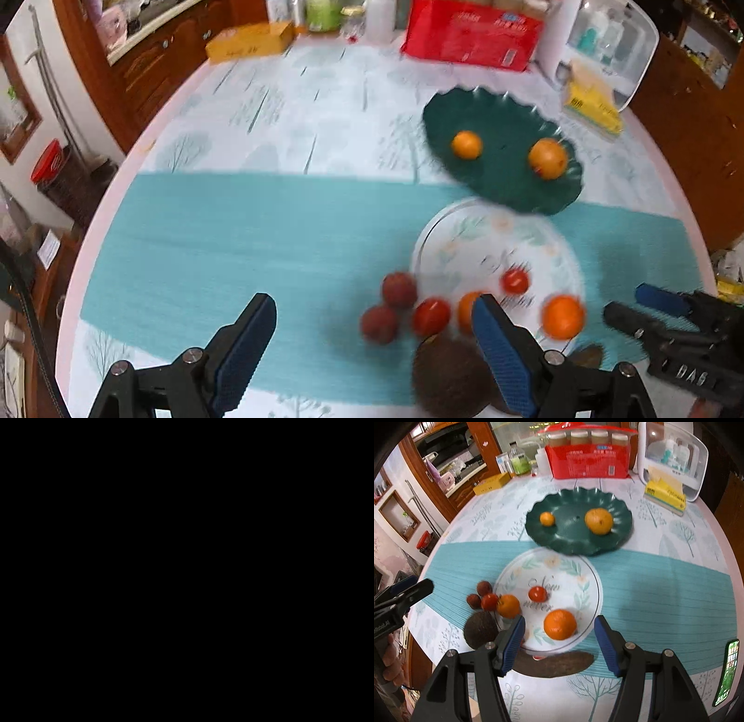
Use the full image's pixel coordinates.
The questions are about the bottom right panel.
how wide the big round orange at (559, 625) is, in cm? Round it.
5 centimeters

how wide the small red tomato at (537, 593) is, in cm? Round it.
3 centimeters

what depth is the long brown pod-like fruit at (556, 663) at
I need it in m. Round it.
0.16 meters

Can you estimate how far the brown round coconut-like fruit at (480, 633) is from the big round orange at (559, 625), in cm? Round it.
12 centimeters

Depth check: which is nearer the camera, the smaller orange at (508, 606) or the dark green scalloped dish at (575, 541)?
The smaller orange

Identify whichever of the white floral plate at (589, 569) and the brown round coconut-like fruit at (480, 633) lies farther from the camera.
The white floral plate

